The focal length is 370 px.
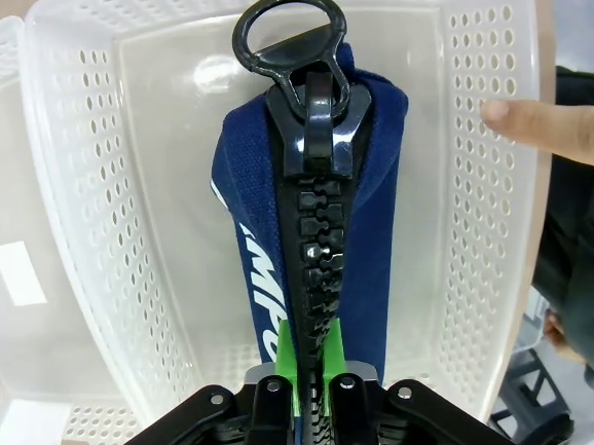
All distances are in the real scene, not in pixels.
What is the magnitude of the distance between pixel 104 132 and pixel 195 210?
71mm

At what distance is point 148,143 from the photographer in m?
0.197

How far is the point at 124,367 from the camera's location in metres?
0.166

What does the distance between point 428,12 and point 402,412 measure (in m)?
0.202

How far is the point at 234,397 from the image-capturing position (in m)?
0.102

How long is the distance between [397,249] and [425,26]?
0.141 metres

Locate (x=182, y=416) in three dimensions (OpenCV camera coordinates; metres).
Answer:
(-0.032, 0.053, 0.090)

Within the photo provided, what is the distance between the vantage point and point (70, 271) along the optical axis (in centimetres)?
14.3

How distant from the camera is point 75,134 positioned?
0.469ft

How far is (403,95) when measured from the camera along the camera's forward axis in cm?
11.8

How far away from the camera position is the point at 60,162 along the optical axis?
0.436 ft

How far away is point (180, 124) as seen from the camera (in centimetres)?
19.5

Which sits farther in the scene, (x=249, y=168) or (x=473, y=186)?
(x=473, y=186)

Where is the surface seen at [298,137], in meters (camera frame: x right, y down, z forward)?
(0.000, -0.024, 0.105)

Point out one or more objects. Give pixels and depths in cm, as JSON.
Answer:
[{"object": "pouch", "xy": [316, 240], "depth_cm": 10.7}, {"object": "basket floor", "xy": [172, 189], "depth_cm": 20.8}]

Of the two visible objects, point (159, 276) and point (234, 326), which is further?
point (234, 326)

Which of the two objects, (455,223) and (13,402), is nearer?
(455,223)

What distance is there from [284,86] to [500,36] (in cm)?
11.5
